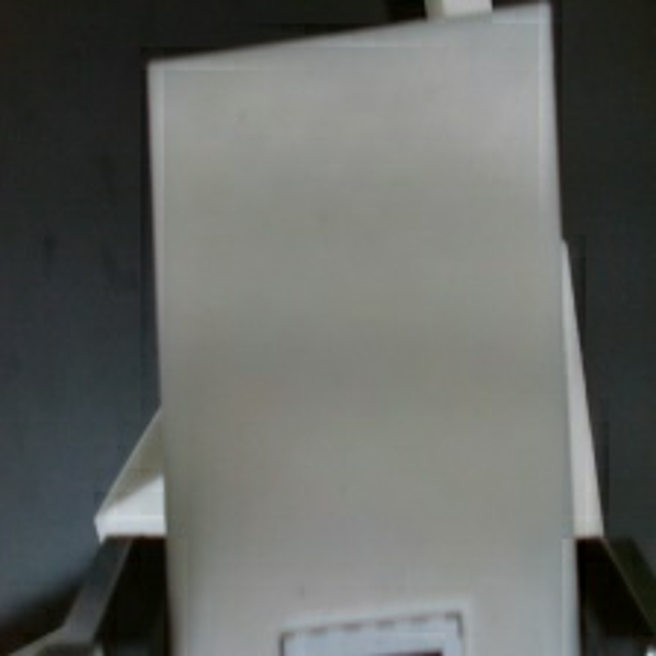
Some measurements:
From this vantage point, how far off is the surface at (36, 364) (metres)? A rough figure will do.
It's about 0.24 metres away.
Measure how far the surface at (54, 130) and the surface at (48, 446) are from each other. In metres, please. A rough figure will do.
Looks like 0.09 metres.
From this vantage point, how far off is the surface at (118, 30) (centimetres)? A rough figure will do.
The camera is 23 centimetres from the surface at (118, 30).
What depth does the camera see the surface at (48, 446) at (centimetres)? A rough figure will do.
It's roughly 25 centimetres from the lens.
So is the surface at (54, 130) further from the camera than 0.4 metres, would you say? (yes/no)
No
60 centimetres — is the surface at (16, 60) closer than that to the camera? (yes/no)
Yes
